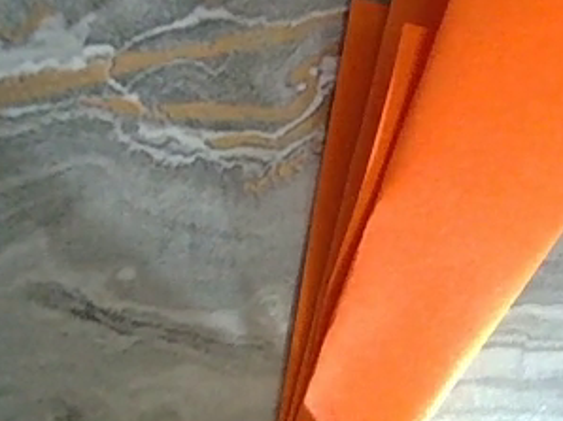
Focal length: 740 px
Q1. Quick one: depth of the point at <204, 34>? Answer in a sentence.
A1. The scene depth at the point at <204, 34> is 7.1cm.

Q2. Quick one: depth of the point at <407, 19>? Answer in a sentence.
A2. The scene depth at the point at <407, 19> is 7.8cm.

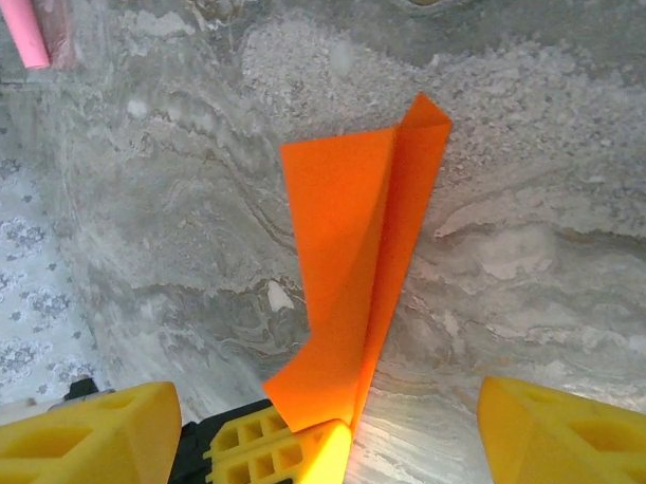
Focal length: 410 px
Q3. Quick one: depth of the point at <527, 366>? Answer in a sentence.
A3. The scene depth at the point at <527, 366> is 13.3cm.

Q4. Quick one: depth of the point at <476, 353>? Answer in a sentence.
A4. The scene depth at the point at <476, 353> is 14.5cm.

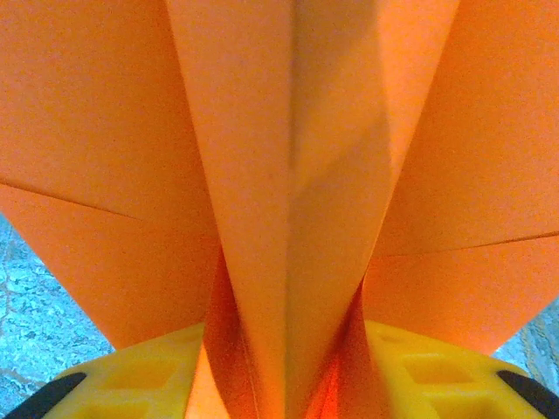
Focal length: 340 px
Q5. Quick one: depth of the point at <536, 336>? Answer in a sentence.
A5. The scene depth at the point at <536, 336> is 8.7cm.

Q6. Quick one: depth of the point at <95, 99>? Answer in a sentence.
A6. The scene depth at the point at <95, 99> is 6.7cm.

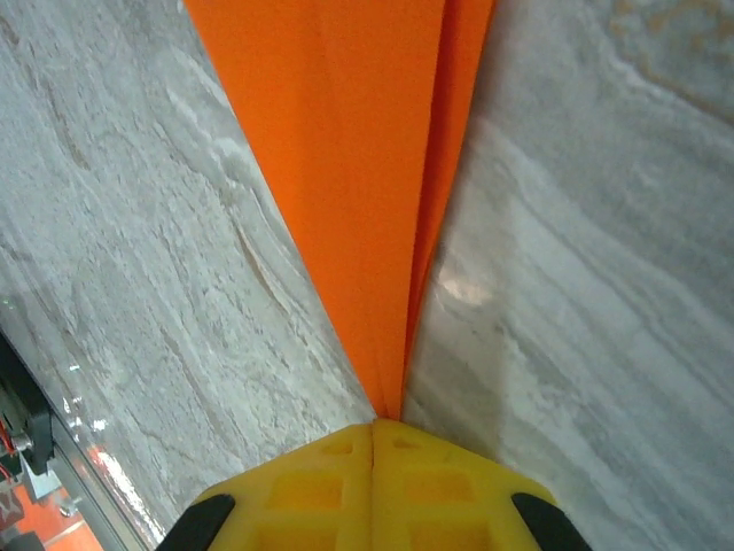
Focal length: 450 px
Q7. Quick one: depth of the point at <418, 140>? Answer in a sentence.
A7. The scene depth at the point at <418, 140> is 6.7cm.

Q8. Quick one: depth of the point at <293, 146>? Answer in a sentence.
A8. The scene depth at the point at <293, 146> is 8.5cm.

